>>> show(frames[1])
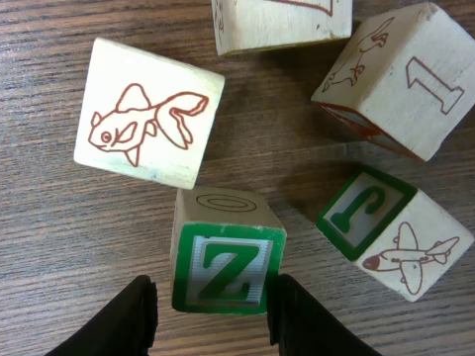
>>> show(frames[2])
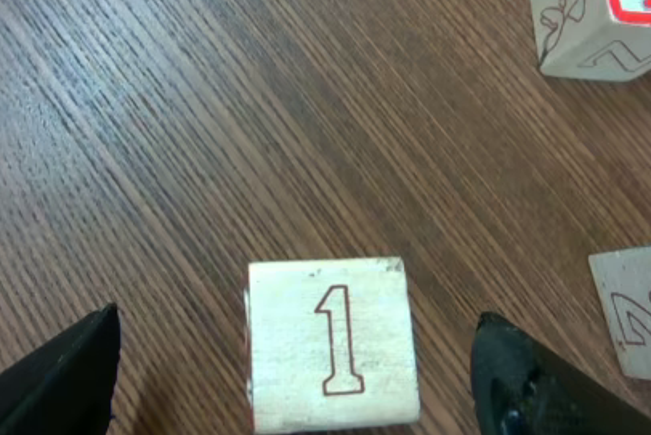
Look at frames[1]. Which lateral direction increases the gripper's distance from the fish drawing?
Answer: Right.
